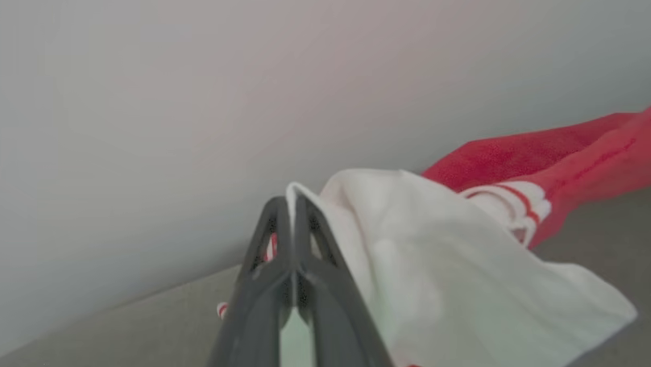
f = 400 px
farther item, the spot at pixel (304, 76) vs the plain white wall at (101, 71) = spot at pixel (304, 76)
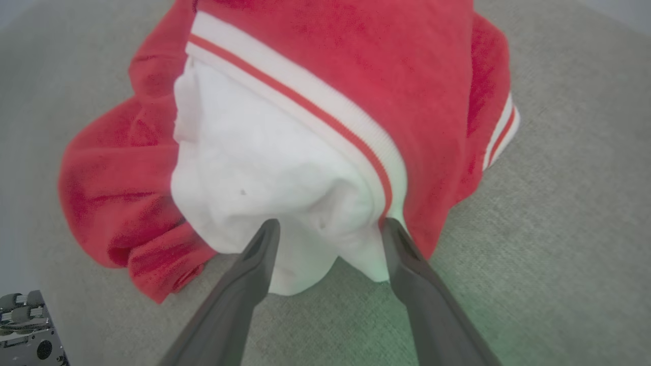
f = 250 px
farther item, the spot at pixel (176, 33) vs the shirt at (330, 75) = spot at pixel (176, 33)
